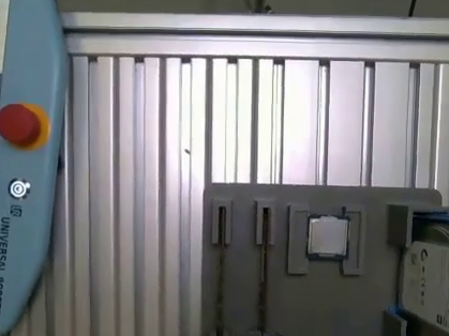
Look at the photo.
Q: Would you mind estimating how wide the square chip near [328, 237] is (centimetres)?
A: Approximately 3.4 cm.
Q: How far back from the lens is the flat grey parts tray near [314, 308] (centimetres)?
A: Approximately 37.1 cm.
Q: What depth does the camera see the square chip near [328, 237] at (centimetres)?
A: Approximately 35.5 cm.
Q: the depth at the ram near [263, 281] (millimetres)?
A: Approximately 365 mm.
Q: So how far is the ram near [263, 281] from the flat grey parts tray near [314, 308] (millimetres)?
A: Approximately 52 mm.
